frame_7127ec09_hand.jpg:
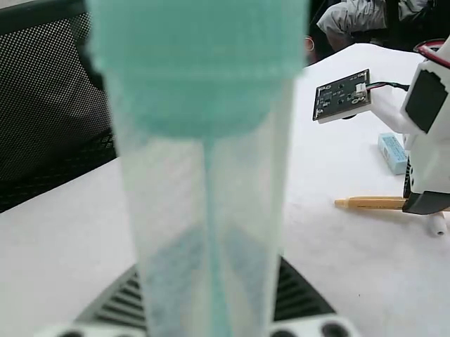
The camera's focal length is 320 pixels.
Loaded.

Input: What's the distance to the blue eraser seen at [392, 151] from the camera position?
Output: 35.7 centimeters
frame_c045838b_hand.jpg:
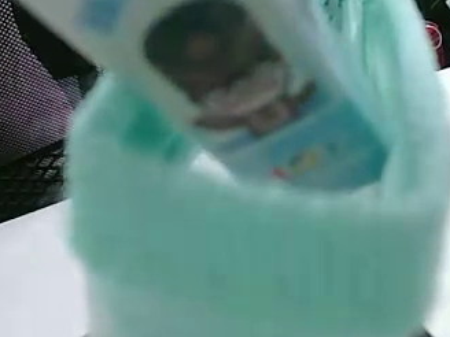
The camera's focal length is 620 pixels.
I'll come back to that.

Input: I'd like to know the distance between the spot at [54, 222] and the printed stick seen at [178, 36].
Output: 36.4 centimeters
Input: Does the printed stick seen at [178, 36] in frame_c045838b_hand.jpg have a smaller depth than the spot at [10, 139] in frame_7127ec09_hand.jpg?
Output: yes
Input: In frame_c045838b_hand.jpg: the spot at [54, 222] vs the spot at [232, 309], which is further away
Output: the spot at [54, 222]
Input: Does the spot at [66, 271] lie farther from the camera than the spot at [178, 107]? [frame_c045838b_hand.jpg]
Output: yes
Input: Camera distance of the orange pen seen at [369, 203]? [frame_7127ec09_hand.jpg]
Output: 31.1 centimeters
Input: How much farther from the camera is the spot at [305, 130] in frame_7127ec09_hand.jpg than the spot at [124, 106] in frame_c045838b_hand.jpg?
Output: 33.5 centimeters
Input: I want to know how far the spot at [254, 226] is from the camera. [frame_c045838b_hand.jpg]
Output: 10.0 centimeters
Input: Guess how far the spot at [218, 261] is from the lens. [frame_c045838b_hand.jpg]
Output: 10.2 centimeters
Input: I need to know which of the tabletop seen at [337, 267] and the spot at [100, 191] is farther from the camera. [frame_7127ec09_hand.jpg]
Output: the spot at [100, 191]
